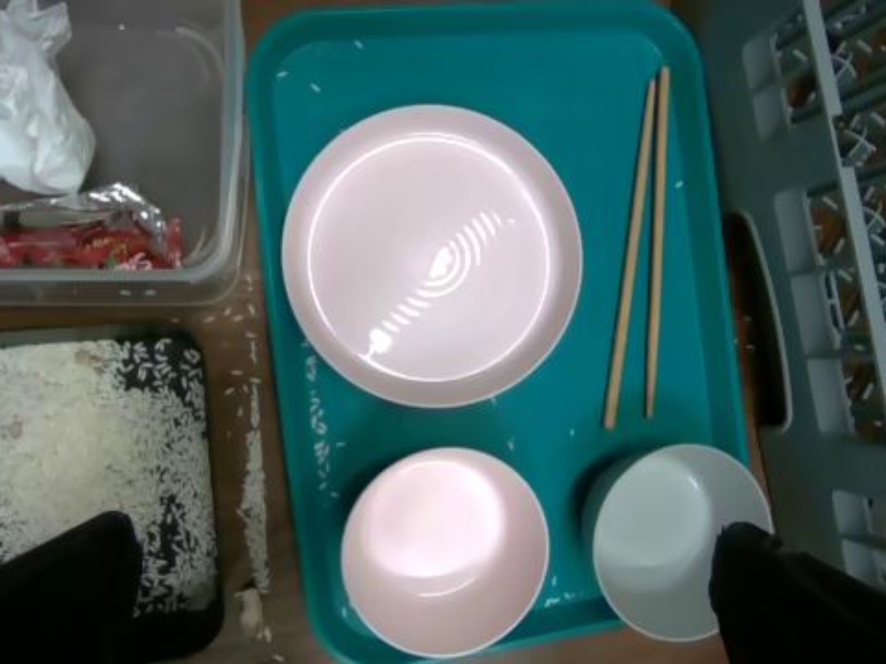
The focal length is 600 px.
Input: am I lined up on the plate at <434, 257> to within 2 cm
(Y/N)
Output: N
Input: In the left-right direction, how far is the black tray at <21, 443> from the fingers?
Output: 23.6 cm left
Input: side-to-side offset of the red wrapper at <47, 233> from fingertips
Output: 20.6 cm left
